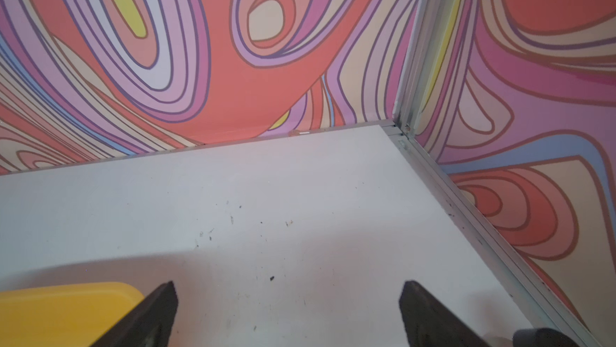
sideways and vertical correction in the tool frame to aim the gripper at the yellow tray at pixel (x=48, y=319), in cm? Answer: left: 21.1cm, down: 11.7cm
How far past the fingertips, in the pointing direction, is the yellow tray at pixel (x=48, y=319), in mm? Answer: approximately 60mm
